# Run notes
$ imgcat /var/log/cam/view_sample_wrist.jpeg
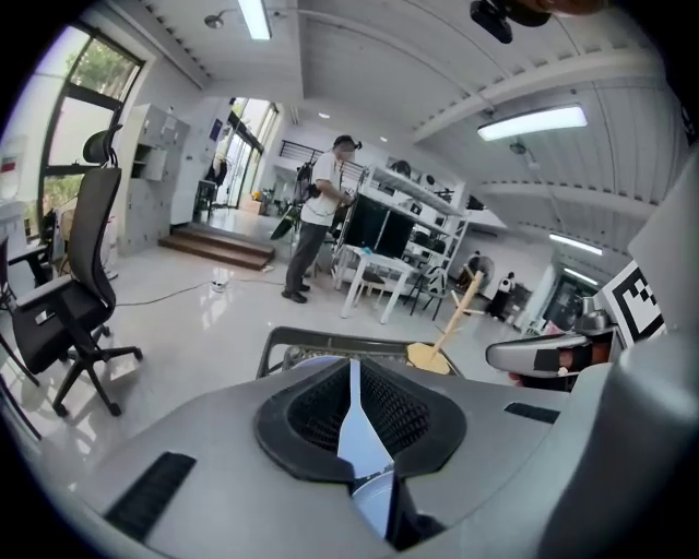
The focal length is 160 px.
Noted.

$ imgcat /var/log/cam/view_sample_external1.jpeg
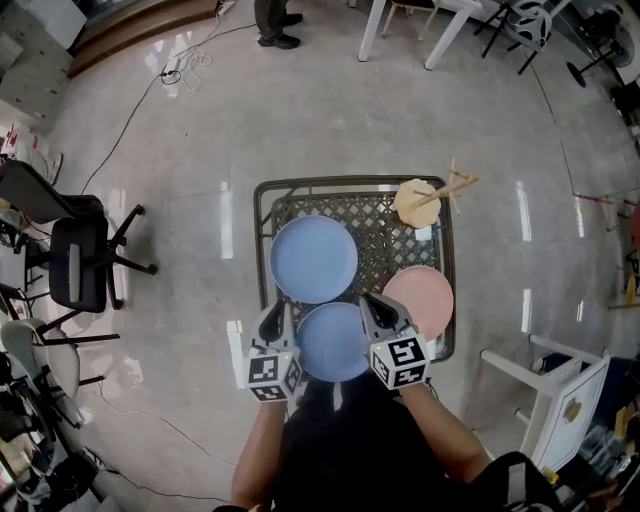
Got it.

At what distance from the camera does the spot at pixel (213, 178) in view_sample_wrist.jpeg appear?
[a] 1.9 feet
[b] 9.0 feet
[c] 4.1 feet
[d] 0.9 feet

[b] 9.0 feet

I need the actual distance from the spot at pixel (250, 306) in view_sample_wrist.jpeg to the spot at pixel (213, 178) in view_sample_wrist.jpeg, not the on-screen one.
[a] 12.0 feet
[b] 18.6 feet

[a] 12.0 feet

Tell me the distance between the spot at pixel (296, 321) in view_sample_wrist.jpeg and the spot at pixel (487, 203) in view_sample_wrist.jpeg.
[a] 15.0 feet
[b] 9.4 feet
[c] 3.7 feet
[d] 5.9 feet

[a] 15.0 feet

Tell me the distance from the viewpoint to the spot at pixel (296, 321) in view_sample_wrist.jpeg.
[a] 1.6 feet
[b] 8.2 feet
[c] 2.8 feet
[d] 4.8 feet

[d] 4.8 feet

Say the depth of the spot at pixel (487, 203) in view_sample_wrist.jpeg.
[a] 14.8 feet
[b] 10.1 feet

[b] 10.1 feet

